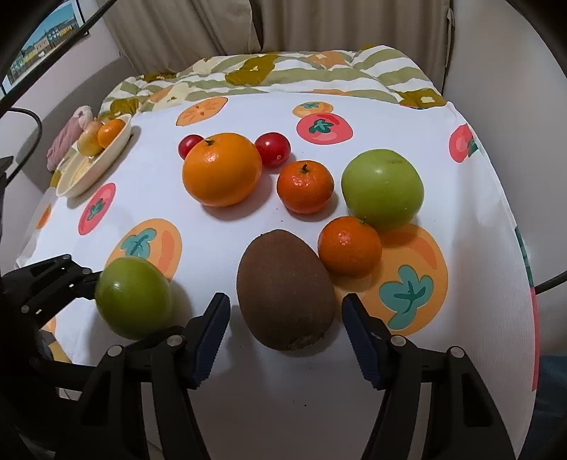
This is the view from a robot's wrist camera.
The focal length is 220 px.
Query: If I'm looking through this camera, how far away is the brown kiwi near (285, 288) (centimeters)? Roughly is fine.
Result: 9
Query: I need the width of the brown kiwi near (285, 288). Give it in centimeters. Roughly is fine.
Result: 5
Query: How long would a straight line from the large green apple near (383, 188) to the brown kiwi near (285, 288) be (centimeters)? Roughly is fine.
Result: 7
